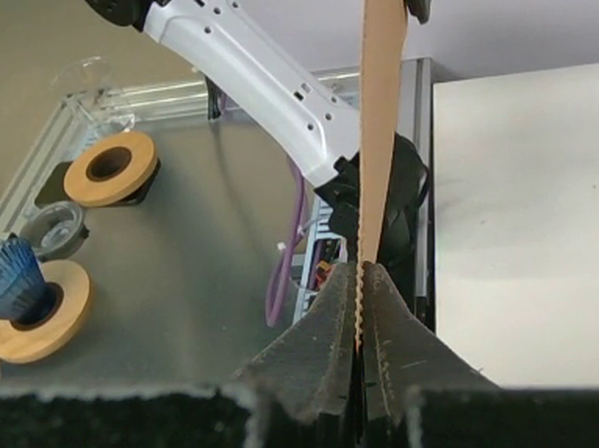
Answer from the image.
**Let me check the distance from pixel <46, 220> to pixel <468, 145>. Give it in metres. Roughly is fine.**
0.52 m

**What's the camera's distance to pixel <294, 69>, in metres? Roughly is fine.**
0.50 m

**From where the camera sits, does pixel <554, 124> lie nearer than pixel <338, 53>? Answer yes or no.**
Yes

